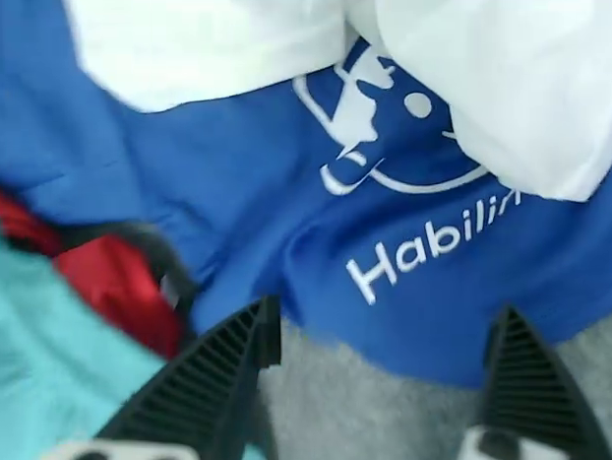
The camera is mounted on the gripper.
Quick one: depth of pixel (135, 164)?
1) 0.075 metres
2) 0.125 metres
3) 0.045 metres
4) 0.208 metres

4

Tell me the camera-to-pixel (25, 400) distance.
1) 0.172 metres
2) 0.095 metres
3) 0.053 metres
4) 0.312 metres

1

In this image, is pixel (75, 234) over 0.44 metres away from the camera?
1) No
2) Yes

1

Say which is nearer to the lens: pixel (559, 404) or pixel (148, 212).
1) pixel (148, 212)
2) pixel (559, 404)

2

